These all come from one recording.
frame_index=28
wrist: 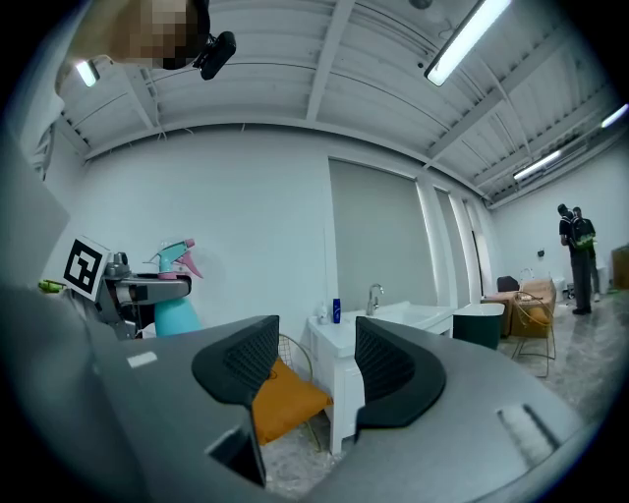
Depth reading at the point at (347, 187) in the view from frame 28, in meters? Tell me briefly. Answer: Approximately 1.62 m.
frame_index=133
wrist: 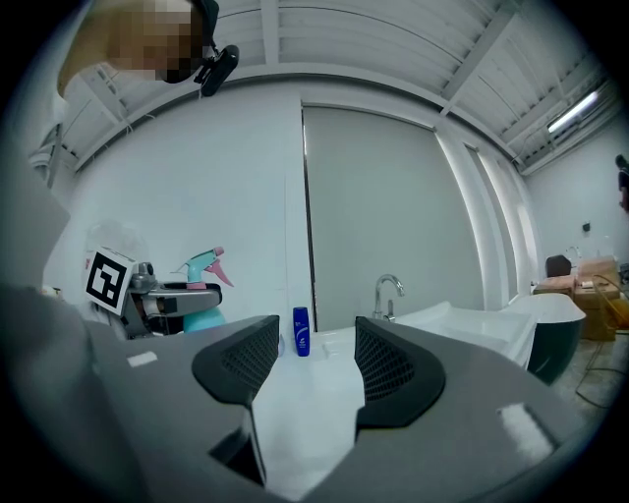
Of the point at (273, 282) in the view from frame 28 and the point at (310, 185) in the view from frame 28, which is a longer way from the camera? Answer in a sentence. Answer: The point at (310, 185) in the view from frame 28 is the farther one.
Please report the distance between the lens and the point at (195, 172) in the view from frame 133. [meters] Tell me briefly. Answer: Roughly 0.65 m from the viewpoint.
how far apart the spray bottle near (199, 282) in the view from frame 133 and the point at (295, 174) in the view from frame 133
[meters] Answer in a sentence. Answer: I get 0.66 m.
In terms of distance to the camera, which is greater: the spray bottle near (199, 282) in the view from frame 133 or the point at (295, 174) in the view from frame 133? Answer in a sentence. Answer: It would be the point at (295, 174) in the view from frame 133.
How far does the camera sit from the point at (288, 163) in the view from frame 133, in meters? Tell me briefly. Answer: Roughly 0.71 m.
